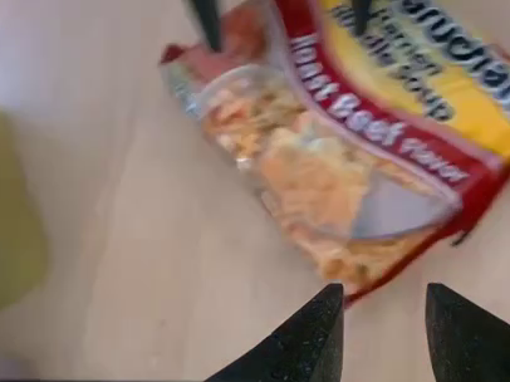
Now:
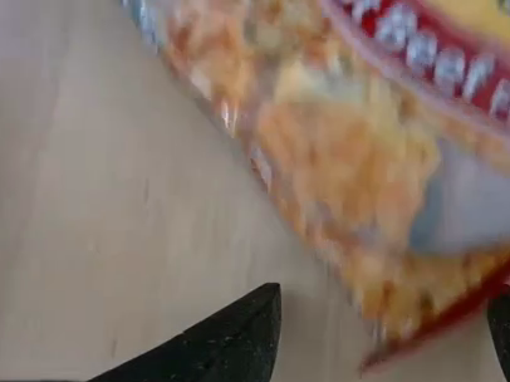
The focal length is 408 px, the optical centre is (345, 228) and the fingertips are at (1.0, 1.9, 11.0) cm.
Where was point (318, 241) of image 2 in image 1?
[297, 235]
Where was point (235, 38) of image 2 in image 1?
[247, 113]
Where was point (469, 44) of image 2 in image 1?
[390, 114]
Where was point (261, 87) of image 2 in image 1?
[262, 143]
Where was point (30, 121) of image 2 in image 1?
[107, 168]
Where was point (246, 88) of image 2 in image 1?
[253, 144]
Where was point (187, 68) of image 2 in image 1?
[217, 132]
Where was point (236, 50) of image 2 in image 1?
[247, 121]
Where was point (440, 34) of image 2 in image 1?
[372, 109]
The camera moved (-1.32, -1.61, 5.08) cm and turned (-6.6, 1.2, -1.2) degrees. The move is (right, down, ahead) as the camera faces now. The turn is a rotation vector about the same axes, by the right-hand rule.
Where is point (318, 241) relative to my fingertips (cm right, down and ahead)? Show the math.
Same point in image 1: (297, 235)
Lens distortion: small
With the camera's turn undone = (297, 235) rotated by (6.6, -1.2, 1.2) degrees = (288, 187)
Shift in y = 187 - 241 = -54 px
Pixels from centre = 187 - 228 = -41 px
Depth = (focal length · move down - pixels from centre · move ahead) / shift = (408 · (-1.61) - (-41) · 5.08) / (-54) = (-656.88 - (-208.28)) / (-54) = -448.6 / (-54) = 8.3 cm
Right of the camera = (x - centre x) · depth / focal length = (318 - 345) · 8.3 / 408 = -0.5 cm
Down from the camera = (y - centre y) · depth / focal length = (241 - 228) · 8.3 / 408 = 0.3 cm
From the fingertips = (right, down, depth) - fingertips = (-0.5, 0.3, 8.3) - (1.0, 1.9, 11.0) = (-1.5, -1.6, -2.7) cm
Between the fingers? no
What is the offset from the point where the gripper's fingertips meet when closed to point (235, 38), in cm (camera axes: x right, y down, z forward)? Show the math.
Same point in image 1: (247, 113)
Lens distortion: small, but the point shifts too little to triangulate reliably
Estimated depth ≈ 9.4 cm
Right of the camera = (x - centre x) · depth / focal length = (235 - 345) · 9.4 / 408 = -2.5 cm
Down from the camera = (y - centre y) · depth / focal length = (38 - 228) · 9.4 / 408 = -4.4 cm
From the fingertips = (right, down, depth) - fingertips = (-2.5, -4.4, 9.4) - (1.0, 1.9, 11.0) = (-3.5, -6.3, -1.6) cm
Between the fingers? no
